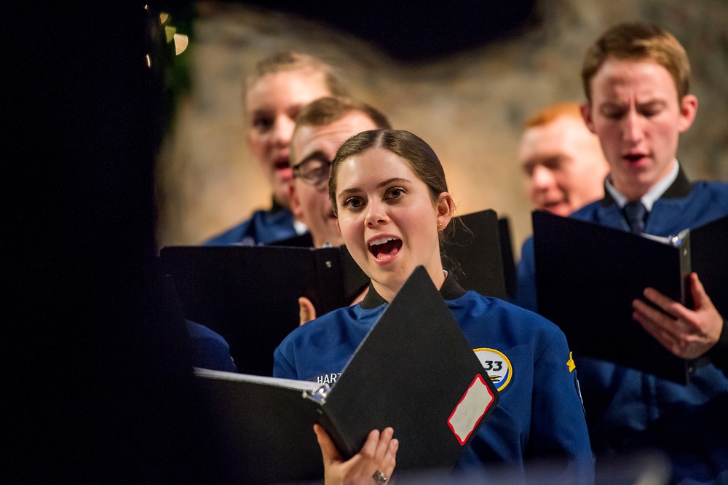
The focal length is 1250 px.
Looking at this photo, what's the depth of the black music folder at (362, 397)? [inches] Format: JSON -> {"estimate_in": 56.9}
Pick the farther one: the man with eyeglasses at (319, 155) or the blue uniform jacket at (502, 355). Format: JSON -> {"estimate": "man with eyeglasses"}
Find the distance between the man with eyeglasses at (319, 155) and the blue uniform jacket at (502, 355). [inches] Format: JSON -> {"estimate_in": 22.4}
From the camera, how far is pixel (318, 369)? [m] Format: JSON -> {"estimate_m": 1.609}
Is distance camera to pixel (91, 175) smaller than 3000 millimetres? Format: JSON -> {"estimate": true}
